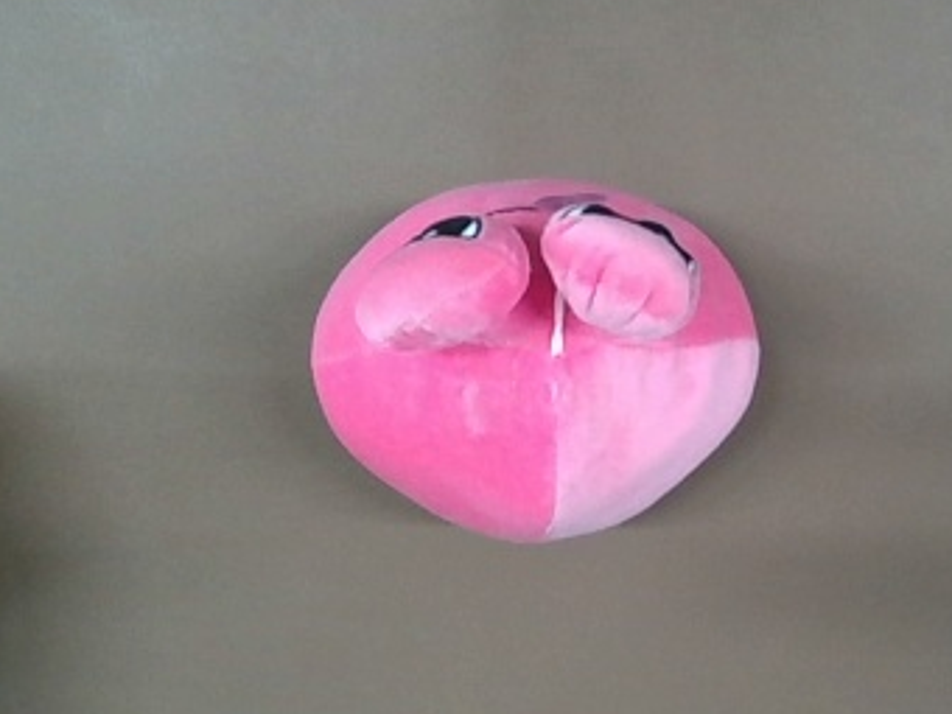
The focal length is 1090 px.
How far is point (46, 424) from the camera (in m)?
0.539
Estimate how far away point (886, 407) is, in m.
0.543
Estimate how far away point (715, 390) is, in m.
0.438
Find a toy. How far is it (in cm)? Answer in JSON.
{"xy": [536, 348], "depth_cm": 38.7}
